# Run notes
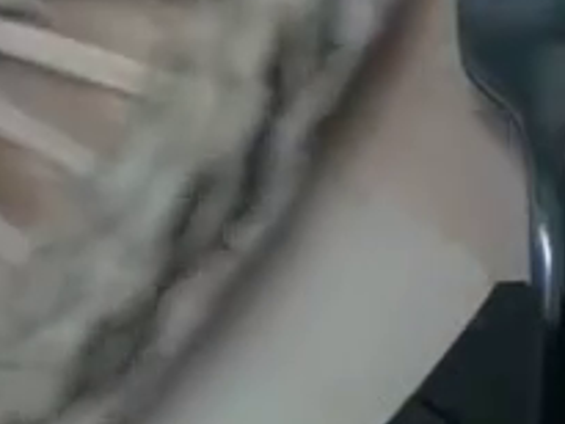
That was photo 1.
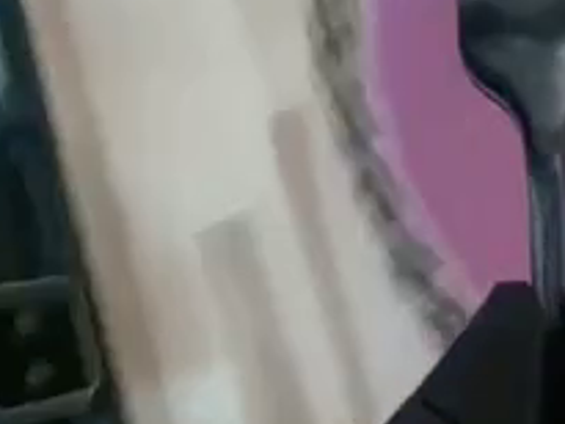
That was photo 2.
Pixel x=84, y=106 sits 14.3 inches from the camera.
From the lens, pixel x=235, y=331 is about 12.6 inches away.
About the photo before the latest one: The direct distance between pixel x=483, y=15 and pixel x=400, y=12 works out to 0.7 inches.
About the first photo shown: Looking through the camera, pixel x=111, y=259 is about 5.4 inches away.
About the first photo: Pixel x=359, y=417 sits 4.9 inches from the camera.
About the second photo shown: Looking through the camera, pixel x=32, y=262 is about 13.5 inches away.
